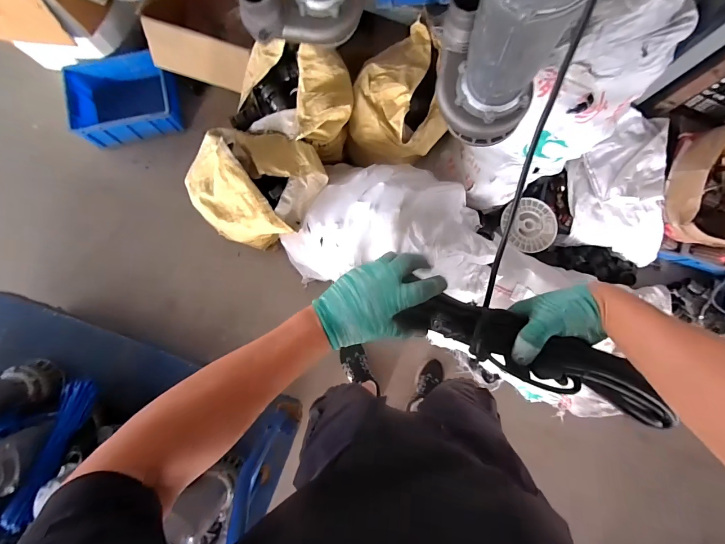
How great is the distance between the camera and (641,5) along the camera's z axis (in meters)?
0.646

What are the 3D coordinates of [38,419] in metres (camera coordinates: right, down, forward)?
(-1.041, 0.473, 1.059)

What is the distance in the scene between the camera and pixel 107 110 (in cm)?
136.9

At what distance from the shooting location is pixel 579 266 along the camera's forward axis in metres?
1.388

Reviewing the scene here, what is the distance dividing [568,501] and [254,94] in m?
2.492

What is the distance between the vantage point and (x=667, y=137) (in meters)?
1.186

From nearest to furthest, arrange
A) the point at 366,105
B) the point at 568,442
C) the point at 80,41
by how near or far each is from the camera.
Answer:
the point at 366,105, the point at 80,41, the point at 568,442

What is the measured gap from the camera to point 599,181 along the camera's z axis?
1254 millimetres

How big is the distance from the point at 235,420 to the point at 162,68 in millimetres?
1491

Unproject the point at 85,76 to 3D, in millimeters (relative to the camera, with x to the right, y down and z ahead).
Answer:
(-1172, -827, 1392)

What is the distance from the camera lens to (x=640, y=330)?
33.8cm

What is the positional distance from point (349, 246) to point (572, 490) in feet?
6.269

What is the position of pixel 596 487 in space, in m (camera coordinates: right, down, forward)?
(1.212, 1.116, 1.707)

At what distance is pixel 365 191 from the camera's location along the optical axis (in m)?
0.927

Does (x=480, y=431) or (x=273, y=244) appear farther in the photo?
(x=273, y=244)

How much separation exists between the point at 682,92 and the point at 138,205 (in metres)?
2.324

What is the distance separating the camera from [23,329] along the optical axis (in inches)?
45.10

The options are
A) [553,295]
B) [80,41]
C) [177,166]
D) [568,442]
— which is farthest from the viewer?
[568,442]

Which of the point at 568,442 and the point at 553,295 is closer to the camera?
the point at 553,295

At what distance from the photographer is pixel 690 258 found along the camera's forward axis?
137.4 centimetres

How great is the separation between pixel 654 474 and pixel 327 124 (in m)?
2.034

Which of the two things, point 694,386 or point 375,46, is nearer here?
point 694,386

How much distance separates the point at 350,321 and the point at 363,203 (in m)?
0.560
